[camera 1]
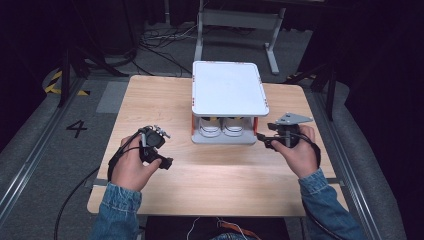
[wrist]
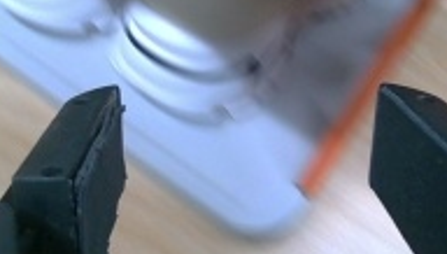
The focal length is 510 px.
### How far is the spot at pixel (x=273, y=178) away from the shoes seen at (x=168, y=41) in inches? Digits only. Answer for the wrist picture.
3.1

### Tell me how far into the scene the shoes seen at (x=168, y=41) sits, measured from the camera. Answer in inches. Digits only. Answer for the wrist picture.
9.1

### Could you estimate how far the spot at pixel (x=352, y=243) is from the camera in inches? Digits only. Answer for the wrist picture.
9.1

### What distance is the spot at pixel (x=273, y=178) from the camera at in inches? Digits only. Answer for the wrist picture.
9.1

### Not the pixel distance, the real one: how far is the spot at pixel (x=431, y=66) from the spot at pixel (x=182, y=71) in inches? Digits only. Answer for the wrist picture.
5.9

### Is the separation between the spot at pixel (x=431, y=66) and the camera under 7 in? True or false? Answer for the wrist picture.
false

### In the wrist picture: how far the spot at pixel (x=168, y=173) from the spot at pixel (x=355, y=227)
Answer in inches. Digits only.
3.5

